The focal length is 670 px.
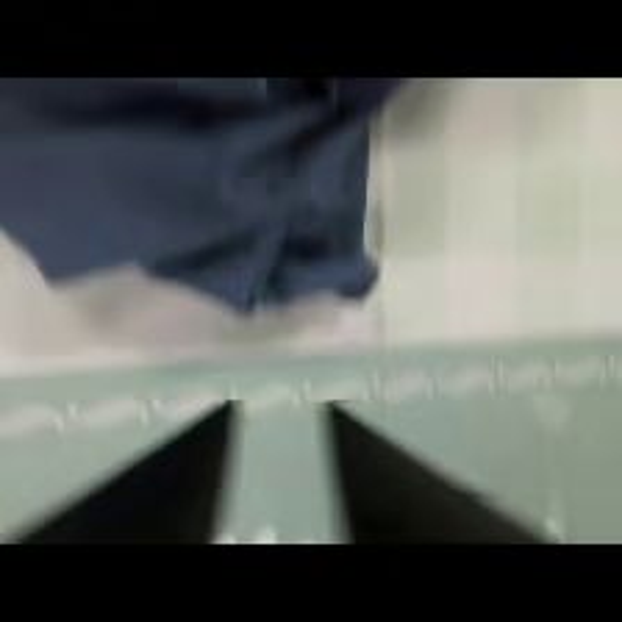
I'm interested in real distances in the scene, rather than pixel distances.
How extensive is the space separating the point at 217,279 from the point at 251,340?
33 mm

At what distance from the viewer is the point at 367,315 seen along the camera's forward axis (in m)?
0.316

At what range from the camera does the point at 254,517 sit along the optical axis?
30.5 cm

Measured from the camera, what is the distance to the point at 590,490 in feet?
1.199

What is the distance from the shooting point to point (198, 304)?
290 millimetres

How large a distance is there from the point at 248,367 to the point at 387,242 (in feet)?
0.289

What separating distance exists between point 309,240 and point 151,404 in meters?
0.101

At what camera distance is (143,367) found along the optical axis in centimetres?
28.6

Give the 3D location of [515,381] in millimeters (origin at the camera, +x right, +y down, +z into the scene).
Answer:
(117, 31, 345)

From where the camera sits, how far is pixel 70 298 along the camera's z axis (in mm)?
274

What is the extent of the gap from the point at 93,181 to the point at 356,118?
120 millimetres

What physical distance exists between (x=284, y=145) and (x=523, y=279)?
14.2 centimetres

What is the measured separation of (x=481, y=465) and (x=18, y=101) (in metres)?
0.272

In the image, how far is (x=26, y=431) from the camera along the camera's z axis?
0.273 m

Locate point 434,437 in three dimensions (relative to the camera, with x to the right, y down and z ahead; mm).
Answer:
(72, 58, 333)

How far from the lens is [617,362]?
0.365 m

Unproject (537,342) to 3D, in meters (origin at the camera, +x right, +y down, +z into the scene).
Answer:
(0.129, 0.011, 0.348)

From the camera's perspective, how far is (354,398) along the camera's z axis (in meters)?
0.318
